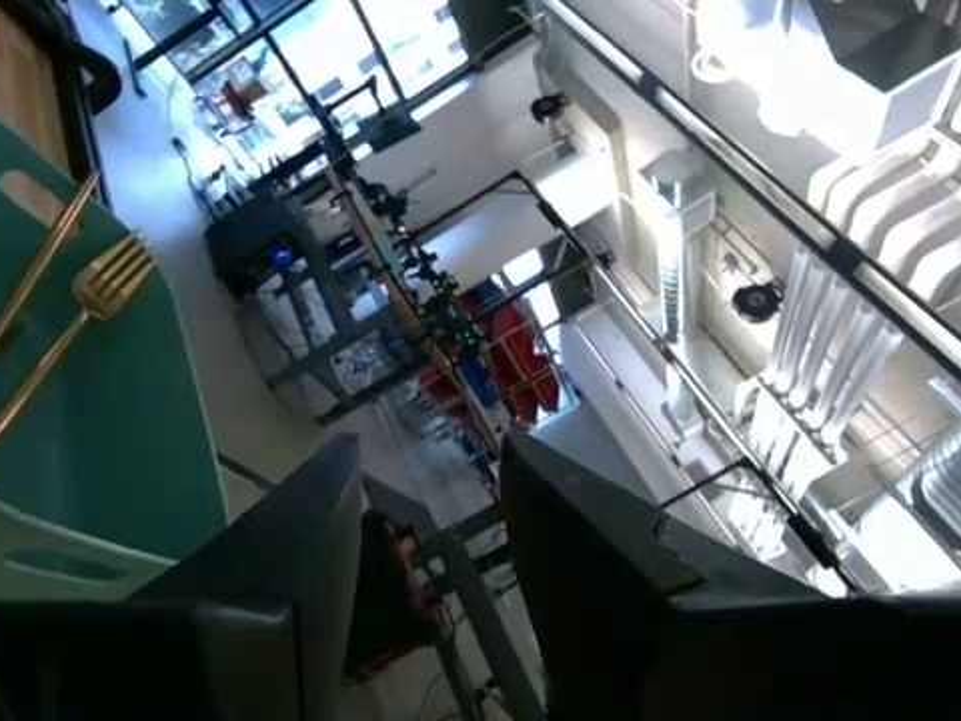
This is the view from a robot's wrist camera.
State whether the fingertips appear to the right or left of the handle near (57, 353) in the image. Right.
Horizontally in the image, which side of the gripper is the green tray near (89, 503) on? Left.
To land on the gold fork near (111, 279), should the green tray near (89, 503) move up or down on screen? Up.
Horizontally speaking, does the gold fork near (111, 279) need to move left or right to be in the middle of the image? Right.
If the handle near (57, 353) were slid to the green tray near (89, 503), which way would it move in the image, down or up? Down.
